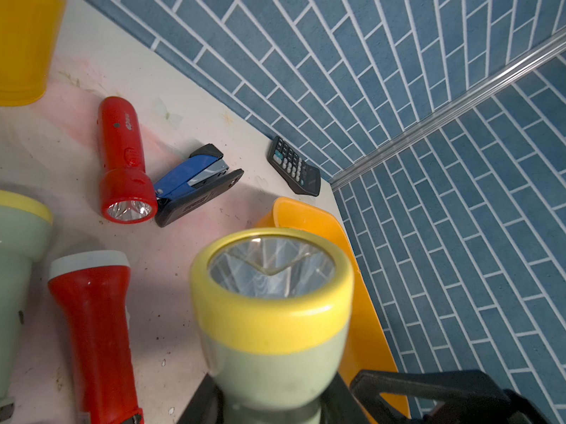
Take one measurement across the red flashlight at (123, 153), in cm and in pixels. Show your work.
Real size ≈ 12.3 cm
Edges: (118, 97), (130, 223)
Apparent size = √((130 - 118)² + (223 - 97)²) = 127 px
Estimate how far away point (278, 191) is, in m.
0.505
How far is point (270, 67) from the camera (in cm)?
46.6
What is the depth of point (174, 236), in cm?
27.1
